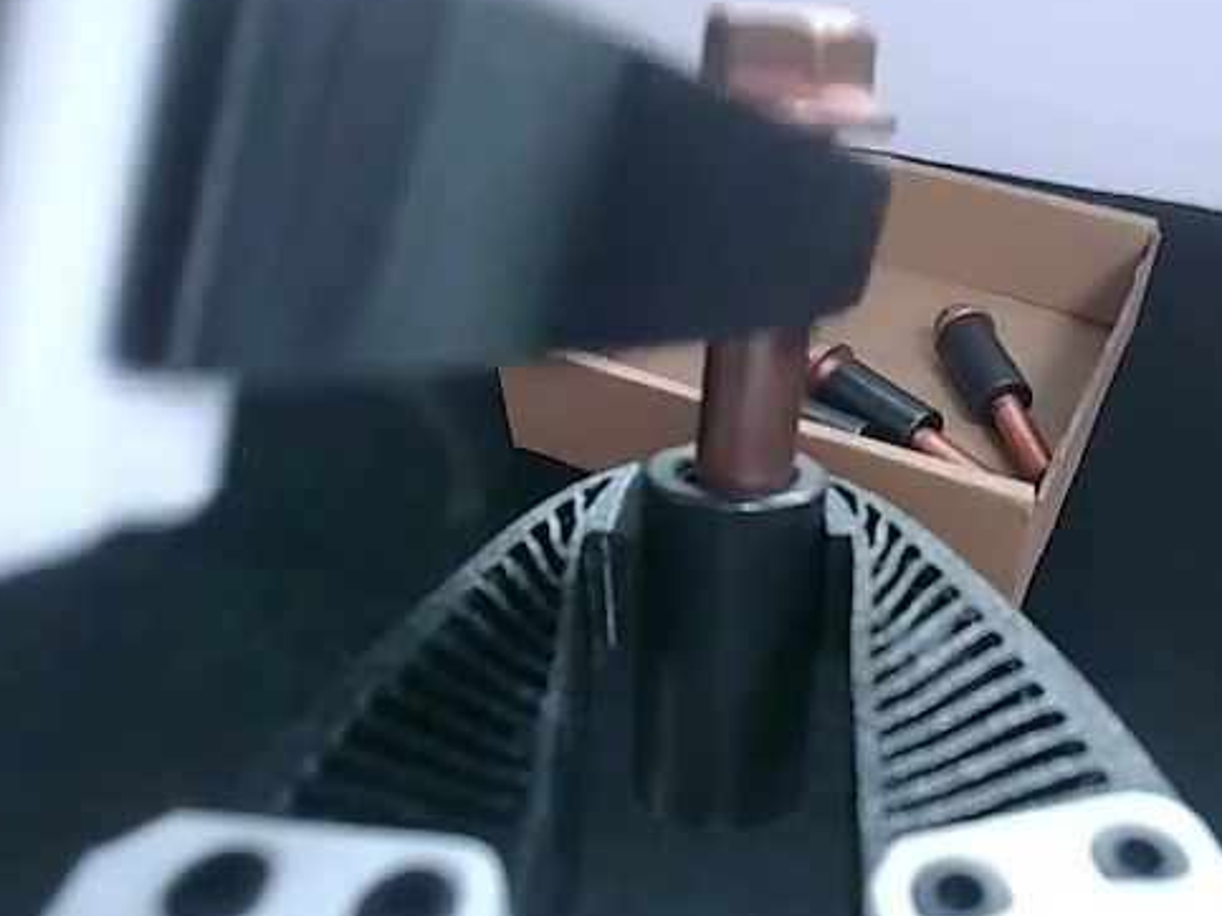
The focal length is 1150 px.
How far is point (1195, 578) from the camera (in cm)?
30.7
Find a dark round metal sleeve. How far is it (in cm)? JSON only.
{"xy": [732, 568], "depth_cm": 11.7}
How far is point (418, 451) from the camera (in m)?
0.350
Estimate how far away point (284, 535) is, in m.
0.319
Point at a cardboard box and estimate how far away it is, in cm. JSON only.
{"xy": [1053, 264], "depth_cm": 39.2}
